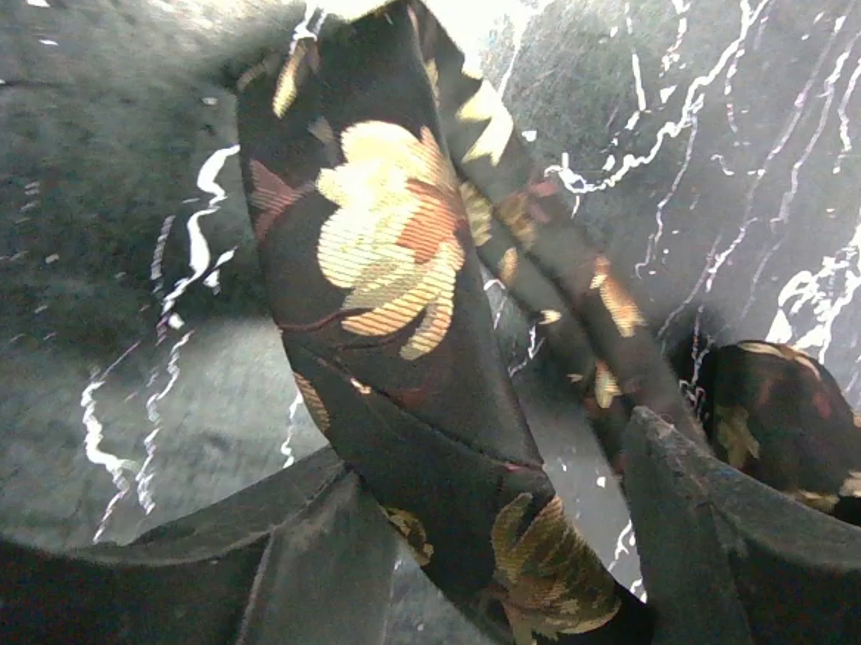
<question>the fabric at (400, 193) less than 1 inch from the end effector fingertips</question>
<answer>nope</answer>
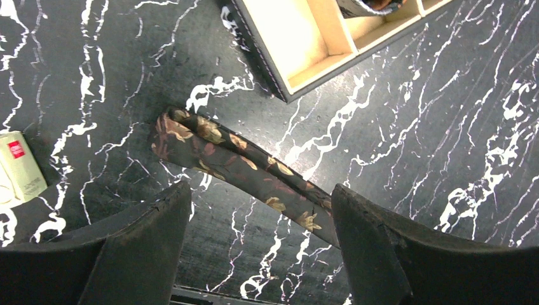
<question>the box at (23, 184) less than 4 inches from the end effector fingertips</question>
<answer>nope</answer>
